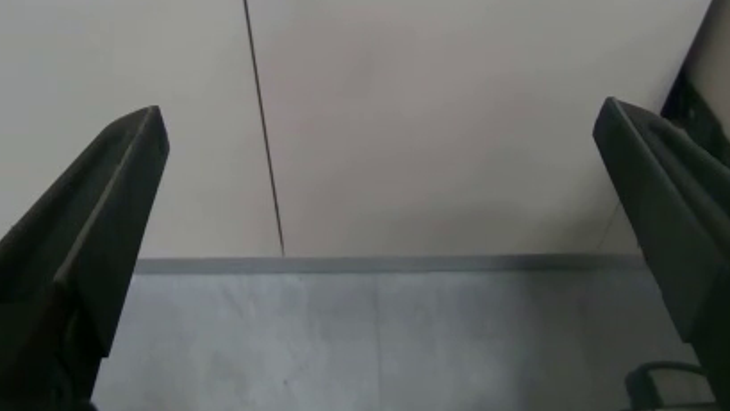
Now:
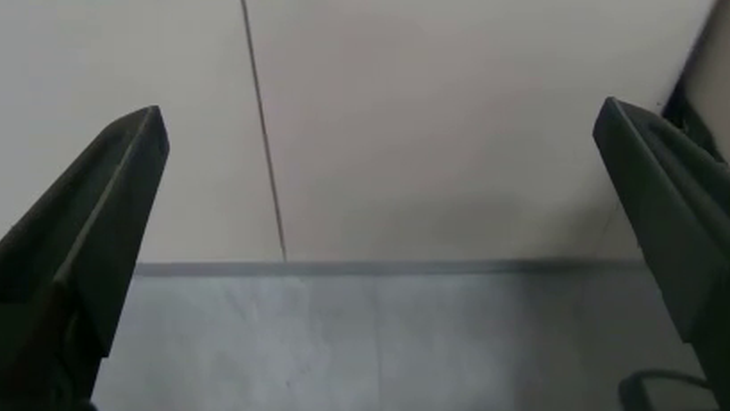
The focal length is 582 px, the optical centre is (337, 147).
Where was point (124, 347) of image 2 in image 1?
[122, 346]
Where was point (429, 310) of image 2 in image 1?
[430, 308]
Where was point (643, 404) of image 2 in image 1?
[651, 396]
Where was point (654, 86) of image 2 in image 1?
[658, 73]
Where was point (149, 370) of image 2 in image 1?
[143, 369]
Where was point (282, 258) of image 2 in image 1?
[281, 254]
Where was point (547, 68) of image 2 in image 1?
[550, 54]
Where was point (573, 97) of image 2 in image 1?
[577, 84]
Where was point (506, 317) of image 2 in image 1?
[508, 315]
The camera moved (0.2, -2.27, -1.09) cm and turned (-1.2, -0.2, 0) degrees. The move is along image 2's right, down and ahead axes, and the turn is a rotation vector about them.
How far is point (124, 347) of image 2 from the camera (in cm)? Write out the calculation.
Same point in image 1: (122, 346)
Lens distortion: small
Corrected for the turn = (122, 346) rotated by (1.2, 0.2, 0) degrees = (126, 332)
Disparity in y = 332 − 347 = -15 px
Pixels from centre = 332 − 147 = 185 px
Depth = (focal length × move down − pixels from centre × move ahead) / disparity = (582 × (-2.27) − 185 × (-1.09)) / (-15) = (-1321.14 − (-201.65)) / (-15) = -1119.49 / (-15) = 74.6 cm
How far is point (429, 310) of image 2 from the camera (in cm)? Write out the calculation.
Same point in image 1: (430, 308)
Lens distortion: small
Corrected for the turn = (430, 308) rotated by (1.2, 0.2, 0) degrees = (432, 295)
Disparity in y = 295 − 310 = -15 px
Pixels from centre = 295 − 147 = 148 px
Depth = (focal length × move down − pixels from centre × move ahead) / disparity = (582 × (-2.27) − 148 × (-1.09)) / (-15) = (-1321.14 − (-161.32)) / (-15) = -1159.82 / (-15) = 77.3 cm
